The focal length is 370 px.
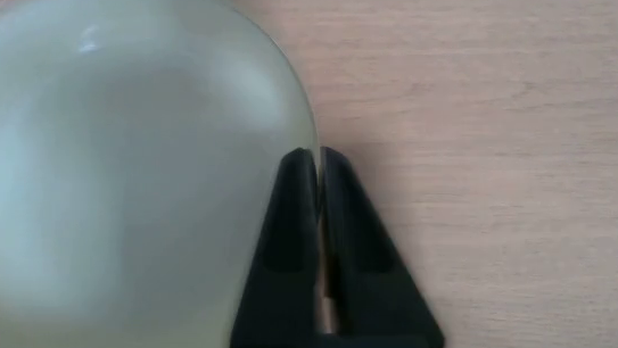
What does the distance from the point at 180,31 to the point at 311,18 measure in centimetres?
5.3

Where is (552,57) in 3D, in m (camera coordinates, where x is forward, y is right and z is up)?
(0.147, 0.093, 0.045)

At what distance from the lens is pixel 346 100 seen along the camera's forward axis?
0.464 feet

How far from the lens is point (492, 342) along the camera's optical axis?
12.0 cm

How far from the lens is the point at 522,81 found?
0.473 feet

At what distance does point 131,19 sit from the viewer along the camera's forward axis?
0.14 metres

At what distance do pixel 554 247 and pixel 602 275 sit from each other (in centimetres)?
1.6

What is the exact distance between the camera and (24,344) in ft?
0.46

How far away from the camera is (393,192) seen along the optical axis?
0.13 meters

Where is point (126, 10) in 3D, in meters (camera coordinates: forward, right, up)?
(0.144, -0.073, 0.066)

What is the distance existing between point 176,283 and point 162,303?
0.034 ft

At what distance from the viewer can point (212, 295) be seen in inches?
5.99

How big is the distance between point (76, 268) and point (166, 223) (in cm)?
4.3

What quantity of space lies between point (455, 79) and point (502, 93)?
0.02 metres

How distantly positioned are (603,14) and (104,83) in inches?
8.02

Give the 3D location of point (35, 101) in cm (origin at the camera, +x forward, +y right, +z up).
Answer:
(15.0, -11.6, 3.1)

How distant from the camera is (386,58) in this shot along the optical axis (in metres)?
0.15

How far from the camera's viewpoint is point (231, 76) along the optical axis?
148 millimetres
